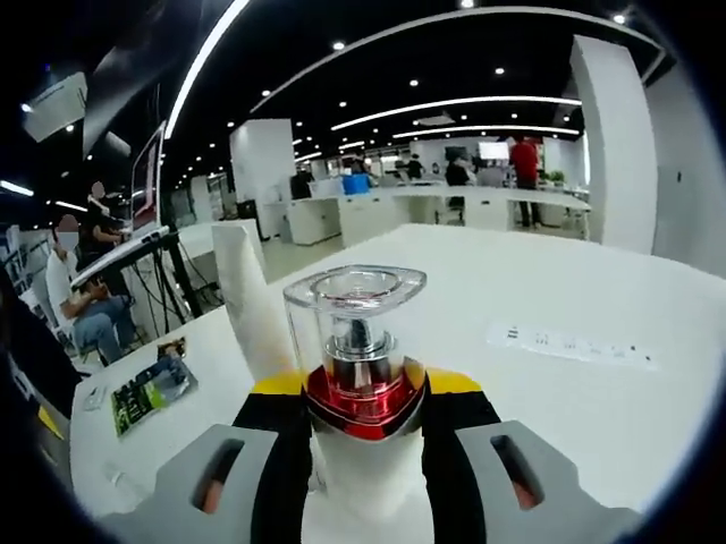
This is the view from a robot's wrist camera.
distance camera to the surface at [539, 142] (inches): 156.3
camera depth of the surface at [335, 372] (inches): 3.1
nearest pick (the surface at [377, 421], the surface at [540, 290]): surface at [377, 421]
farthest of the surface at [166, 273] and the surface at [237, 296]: surface at [166, 273]
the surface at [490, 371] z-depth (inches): 8.3
